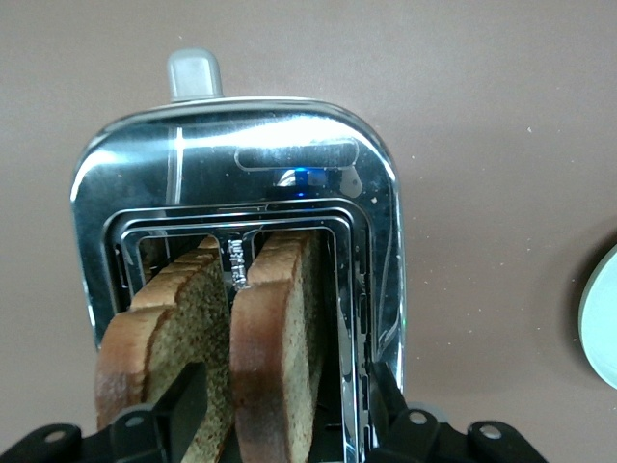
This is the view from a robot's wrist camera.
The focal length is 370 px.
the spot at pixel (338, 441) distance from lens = 21 centimetres.
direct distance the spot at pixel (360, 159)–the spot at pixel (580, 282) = 33 centimetres.
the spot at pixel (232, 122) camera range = 15 centimetres.
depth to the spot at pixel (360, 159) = 15 centimetres.
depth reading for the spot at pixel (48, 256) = 36 centimetres.
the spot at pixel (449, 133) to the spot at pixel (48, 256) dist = 40 centimetres.
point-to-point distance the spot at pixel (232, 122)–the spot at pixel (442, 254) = 27 centimetres.
